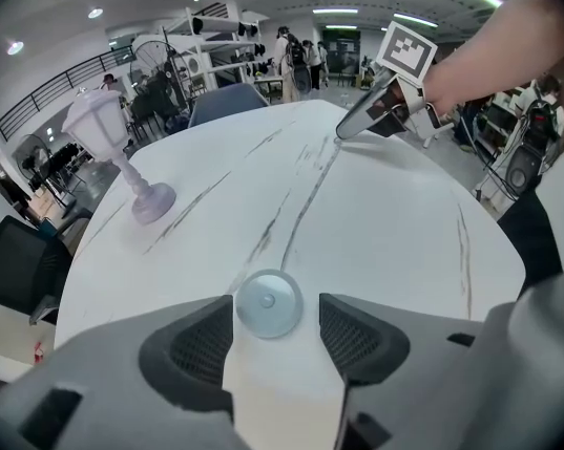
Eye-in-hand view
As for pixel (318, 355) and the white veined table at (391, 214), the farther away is the white veined table at (391, 214).
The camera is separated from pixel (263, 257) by 14.7 centimeters.
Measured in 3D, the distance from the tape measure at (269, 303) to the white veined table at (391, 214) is 16.0 centimeters.
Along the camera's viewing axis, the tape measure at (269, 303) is 9.7 centimeters out.
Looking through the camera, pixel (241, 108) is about 64.1 centimeters away.
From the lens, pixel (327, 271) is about 13.4 centimeters away.
